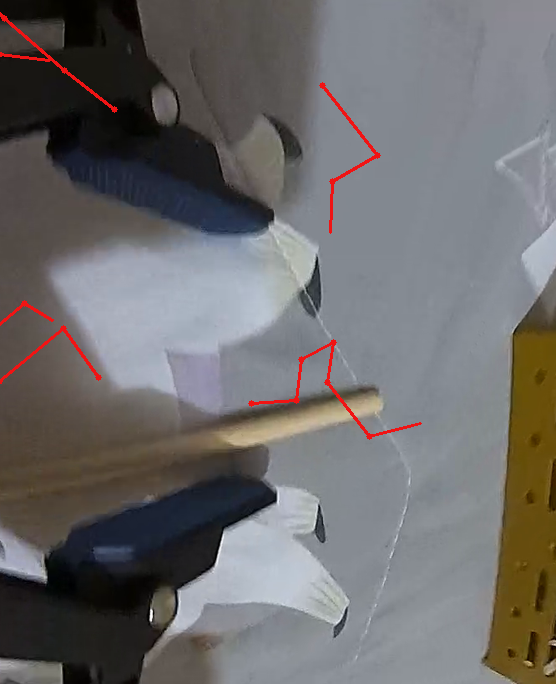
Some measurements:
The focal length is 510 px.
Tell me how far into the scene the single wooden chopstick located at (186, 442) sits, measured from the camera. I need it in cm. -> 12.4 cm.
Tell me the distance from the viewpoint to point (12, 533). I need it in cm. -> 10.6 cm.
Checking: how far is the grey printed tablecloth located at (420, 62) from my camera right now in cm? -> 14.3 cm.
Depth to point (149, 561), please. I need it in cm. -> 8.0 cm.
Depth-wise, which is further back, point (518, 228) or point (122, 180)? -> Point (518, 228).
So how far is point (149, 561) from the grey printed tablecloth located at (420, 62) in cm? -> 15.5 cm.
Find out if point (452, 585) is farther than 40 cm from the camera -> No.
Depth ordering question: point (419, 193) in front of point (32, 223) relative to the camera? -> No.
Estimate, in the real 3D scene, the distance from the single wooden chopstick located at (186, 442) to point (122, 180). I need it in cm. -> 6.5 cm.
